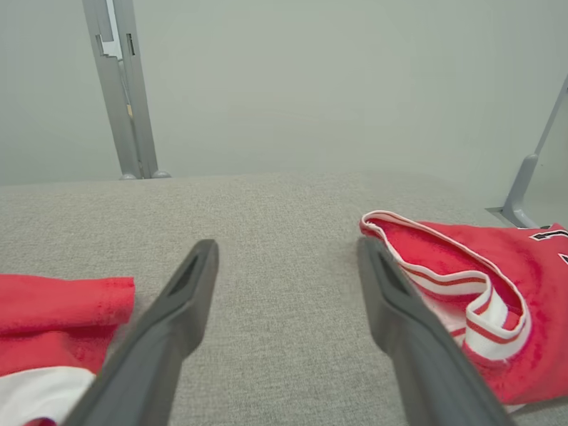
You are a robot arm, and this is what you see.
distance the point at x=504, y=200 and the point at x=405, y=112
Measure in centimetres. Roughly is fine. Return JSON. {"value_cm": 47}
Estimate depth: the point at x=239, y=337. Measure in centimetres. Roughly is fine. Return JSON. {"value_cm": 23}
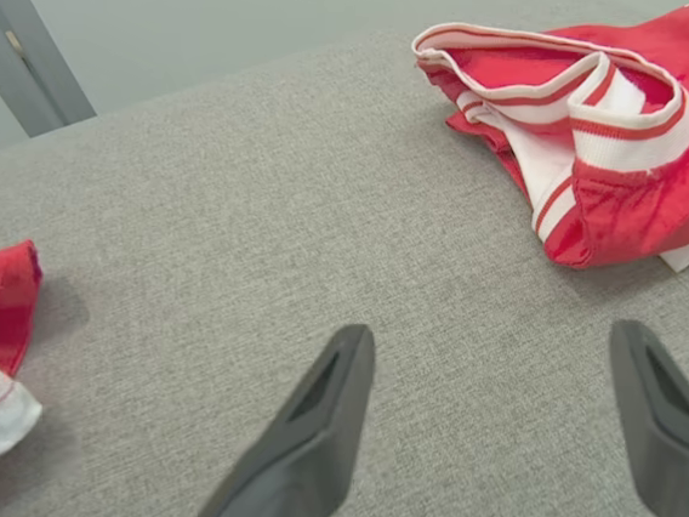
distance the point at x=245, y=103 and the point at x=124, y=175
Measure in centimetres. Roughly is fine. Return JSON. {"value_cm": 9}
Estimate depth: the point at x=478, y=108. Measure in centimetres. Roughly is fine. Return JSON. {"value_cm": 27}
